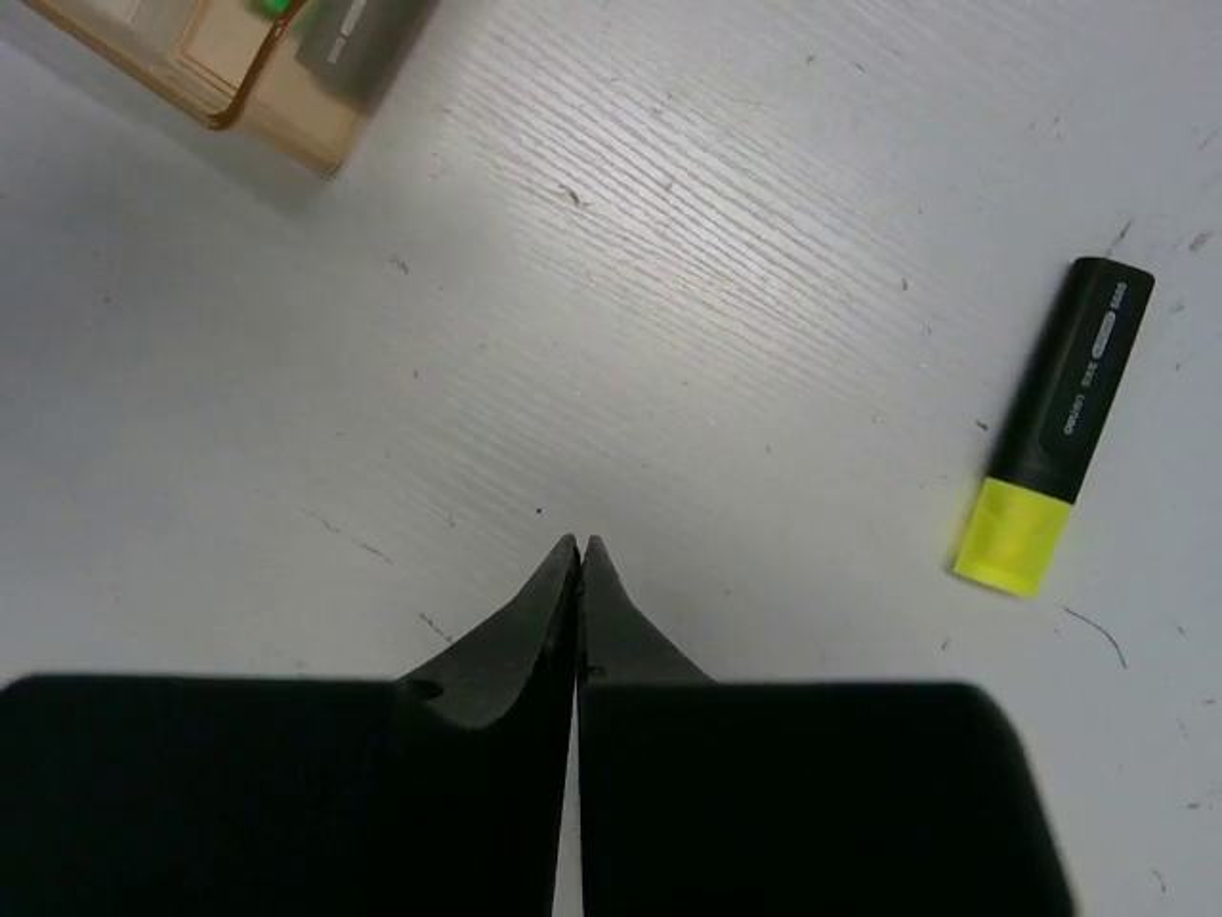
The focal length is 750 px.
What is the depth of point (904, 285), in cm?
23.7
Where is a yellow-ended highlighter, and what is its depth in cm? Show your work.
Pixel: (1051, 438)
Edge pixels: (993, 585), (1116, 262)
Apparent size = sqrt((1116 - 993)^2 + (585 - 262)^2) = 346 px
True size: about 10.3 cm
Depth = focal length * true size / apparent size = 750 * 10.3 / 346 = 22.3 cm
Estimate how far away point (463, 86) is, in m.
0.239
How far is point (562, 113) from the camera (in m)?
0.238
